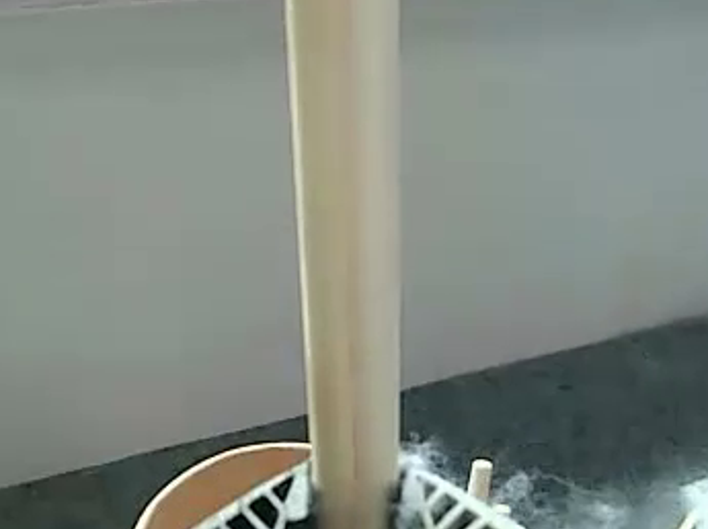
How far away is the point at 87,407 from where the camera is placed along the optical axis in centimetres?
42.8

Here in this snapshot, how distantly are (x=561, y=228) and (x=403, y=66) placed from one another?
14.5 cm

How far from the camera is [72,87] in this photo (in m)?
0.332

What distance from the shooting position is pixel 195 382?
1.461 feet

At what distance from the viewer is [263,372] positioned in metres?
0.460

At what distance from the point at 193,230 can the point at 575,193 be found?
0.195 meters

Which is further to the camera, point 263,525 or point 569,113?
point 569,113

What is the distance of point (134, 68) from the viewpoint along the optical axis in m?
0.337

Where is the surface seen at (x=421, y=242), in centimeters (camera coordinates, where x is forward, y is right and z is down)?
(44.6, 3.3, -1.0)

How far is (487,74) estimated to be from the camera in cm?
39.9

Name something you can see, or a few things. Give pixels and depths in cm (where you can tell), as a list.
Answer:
- upright chopstick (337, 163): 10.7 cm
- paper cup (183, 497)

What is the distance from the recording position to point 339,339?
114mm

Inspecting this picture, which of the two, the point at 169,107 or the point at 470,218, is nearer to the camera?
the point at 169,107

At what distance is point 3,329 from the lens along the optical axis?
1.259 feet

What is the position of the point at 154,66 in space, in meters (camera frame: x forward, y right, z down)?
(0.339, -0.070, -0.070)

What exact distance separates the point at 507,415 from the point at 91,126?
0.275m

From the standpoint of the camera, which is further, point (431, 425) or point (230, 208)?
point (431, 425)

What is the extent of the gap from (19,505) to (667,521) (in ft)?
1.041
